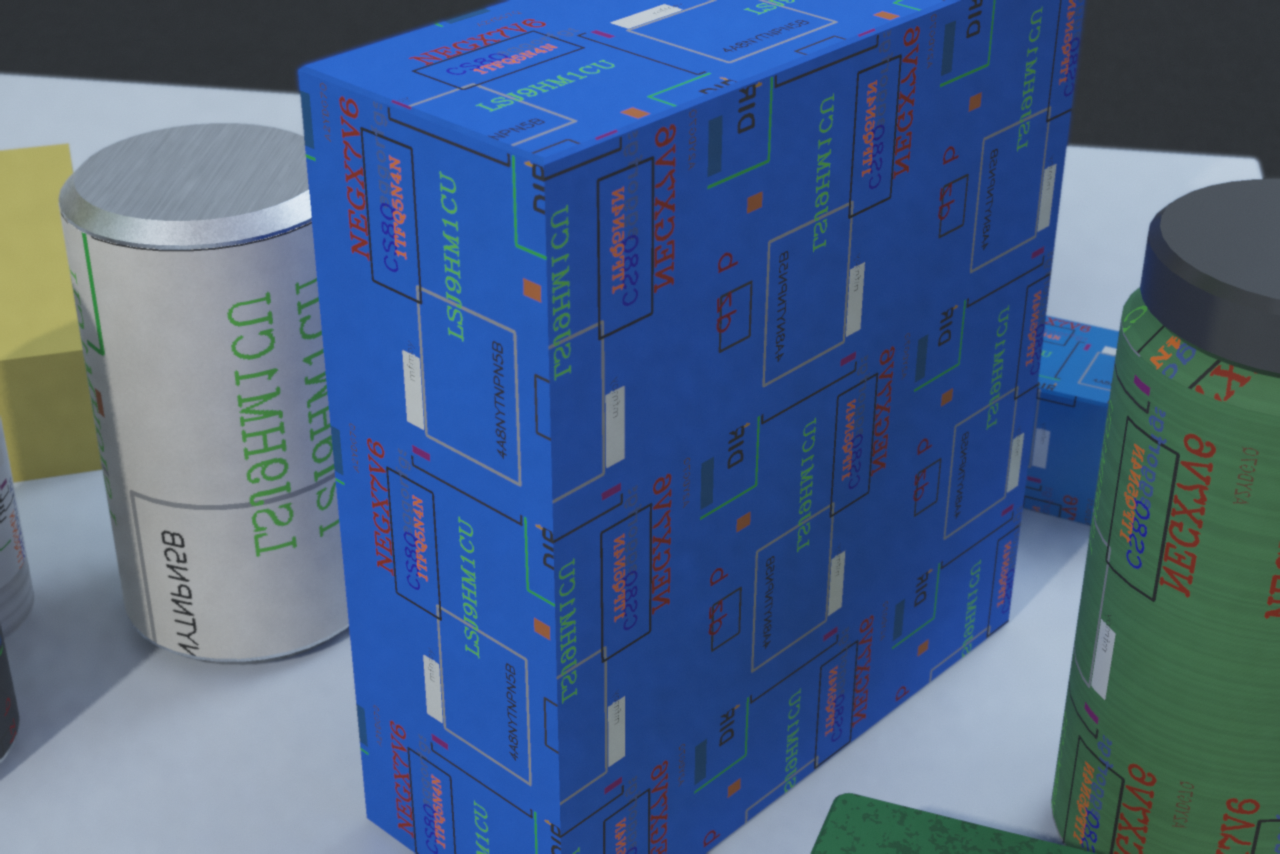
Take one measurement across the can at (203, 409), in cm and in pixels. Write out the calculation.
Actual size: about 13.3 cm
Edge pixels: (177, 126), (227, 664)
Apparent size = sqrt((227 - 177)^2 + (664 - 126)^2) = 540 px
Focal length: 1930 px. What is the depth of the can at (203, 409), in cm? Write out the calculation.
Depth = focal length * actual size / apparent size = 1930 * 13.3 / 540 = 47.5 cm
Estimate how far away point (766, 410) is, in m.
0.38
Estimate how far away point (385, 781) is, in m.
0.42
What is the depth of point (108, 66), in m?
2.84
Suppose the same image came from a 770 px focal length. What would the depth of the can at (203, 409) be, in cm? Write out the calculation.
Depth = focal length * actual size / apparent size = 770 * 13.3 / 540 = 19.0 cm
